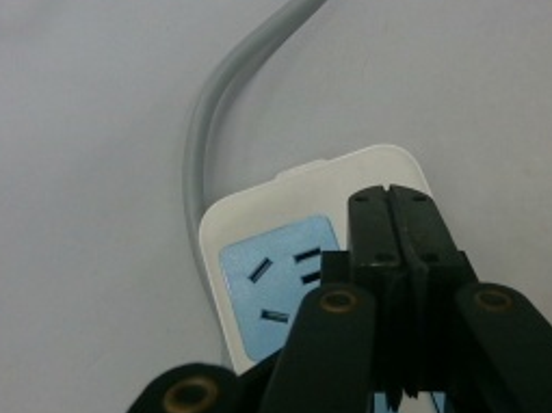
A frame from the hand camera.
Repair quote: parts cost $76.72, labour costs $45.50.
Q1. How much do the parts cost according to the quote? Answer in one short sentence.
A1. The parts cost $76.72.

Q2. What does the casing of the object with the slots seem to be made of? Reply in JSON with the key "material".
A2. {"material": "plastic"}

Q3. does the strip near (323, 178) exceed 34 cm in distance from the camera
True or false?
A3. False.

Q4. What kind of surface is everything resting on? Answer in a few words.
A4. A plain, pale grey surface

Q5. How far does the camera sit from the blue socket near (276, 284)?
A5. 13.9 cm from the camera.

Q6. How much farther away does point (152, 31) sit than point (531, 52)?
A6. Approximately 3.2 cm.

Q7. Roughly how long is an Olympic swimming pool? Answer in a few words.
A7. 50 metres

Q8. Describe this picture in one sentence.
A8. A black gripper is held over a white power strip with a blue socket panel and a grey cable, lying on a plain pale surface.

